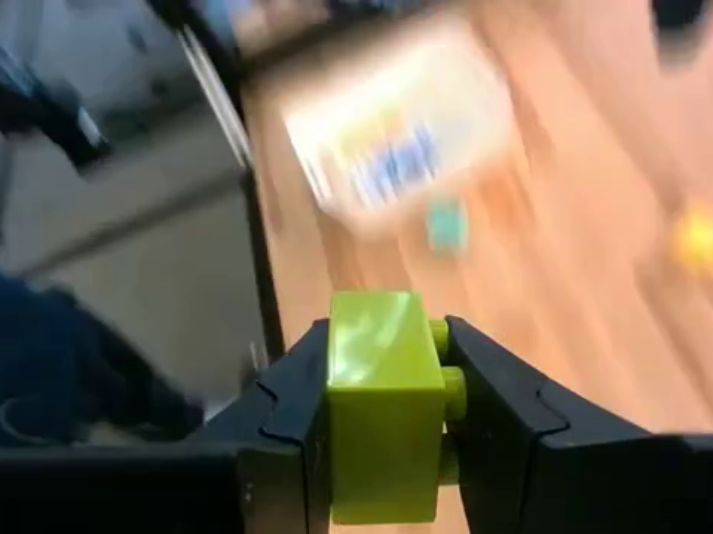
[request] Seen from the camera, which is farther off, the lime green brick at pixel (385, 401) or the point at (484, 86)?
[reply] the point at (484, 86)
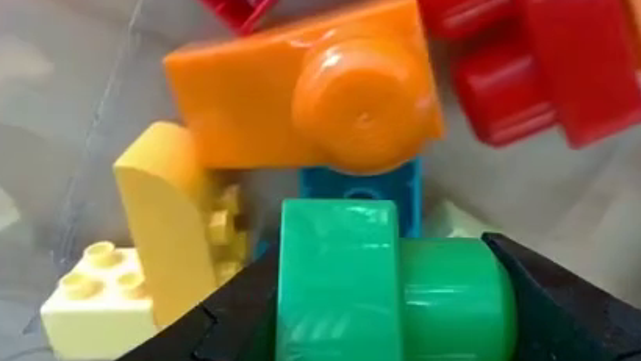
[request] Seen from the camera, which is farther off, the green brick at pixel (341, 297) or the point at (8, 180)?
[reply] the point at (8, 180)
